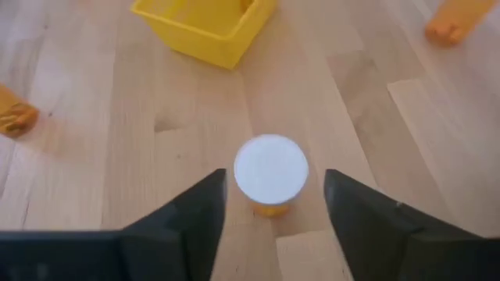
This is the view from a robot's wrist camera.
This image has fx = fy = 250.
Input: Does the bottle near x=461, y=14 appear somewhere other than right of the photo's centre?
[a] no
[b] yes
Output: [a] no
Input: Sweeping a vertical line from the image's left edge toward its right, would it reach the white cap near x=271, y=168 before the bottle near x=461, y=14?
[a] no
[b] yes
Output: [b] yes
